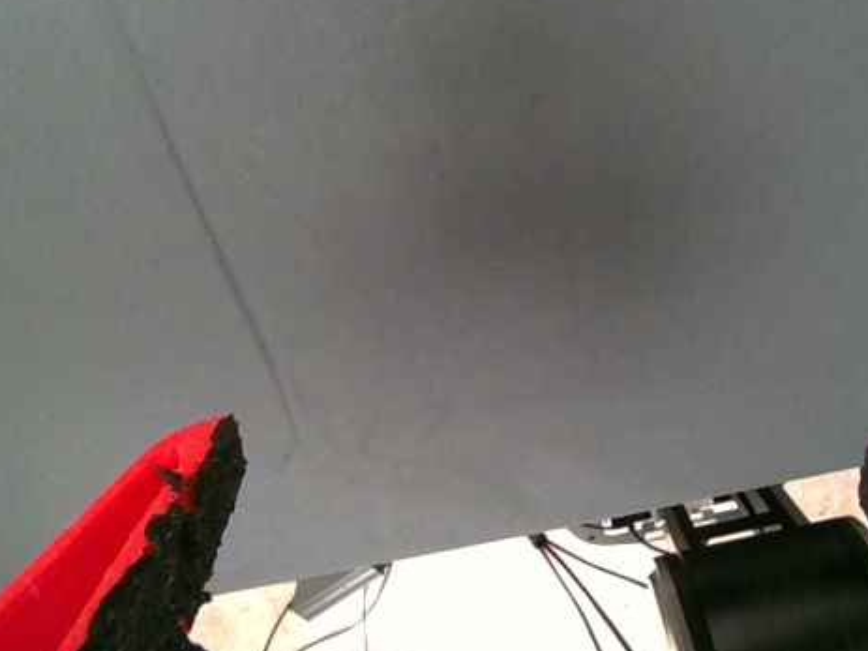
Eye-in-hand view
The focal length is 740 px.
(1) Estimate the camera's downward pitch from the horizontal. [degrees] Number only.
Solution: 59
